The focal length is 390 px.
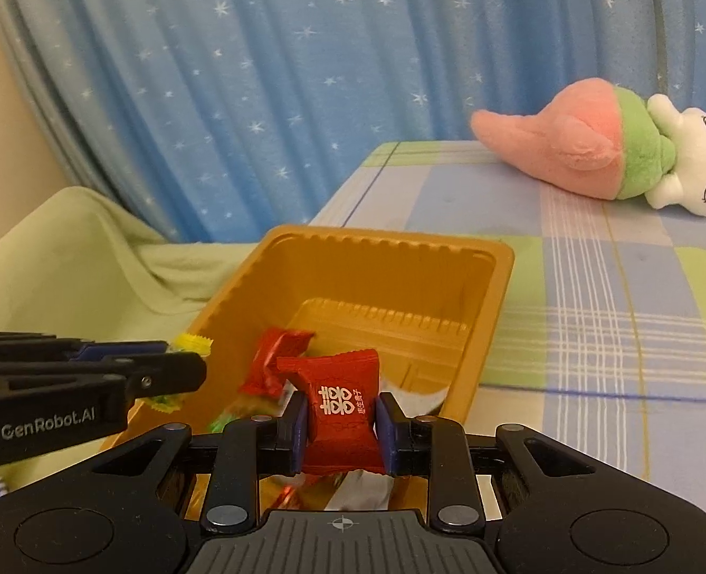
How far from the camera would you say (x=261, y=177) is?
0.835m

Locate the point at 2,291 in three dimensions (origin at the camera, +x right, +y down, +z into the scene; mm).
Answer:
(-871, -3, 694)

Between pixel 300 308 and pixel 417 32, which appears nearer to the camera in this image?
pixel 300 308

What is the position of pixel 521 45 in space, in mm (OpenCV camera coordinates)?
(274, -395, 511)

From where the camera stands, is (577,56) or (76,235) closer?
(577,56)

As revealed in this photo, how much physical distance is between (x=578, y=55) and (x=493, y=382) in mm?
575

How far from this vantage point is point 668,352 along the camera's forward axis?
0.747 ft

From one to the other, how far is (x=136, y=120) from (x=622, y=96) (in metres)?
1.059

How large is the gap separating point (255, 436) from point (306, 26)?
697 millimetres

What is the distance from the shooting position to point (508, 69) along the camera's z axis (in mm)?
535

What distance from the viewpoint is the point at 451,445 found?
0.081 meters

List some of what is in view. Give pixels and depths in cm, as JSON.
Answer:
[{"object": "red candy", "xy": [341, 412], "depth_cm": 13.4}]

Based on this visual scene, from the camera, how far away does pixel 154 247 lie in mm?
1029

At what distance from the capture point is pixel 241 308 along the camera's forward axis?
31.7cm

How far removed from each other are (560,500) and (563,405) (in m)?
0.211

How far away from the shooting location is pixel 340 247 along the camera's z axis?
327 mm

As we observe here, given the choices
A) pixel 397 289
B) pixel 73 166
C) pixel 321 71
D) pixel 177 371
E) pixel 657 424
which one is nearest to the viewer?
pixel 177 371

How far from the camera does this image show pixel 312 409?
133 millimetres
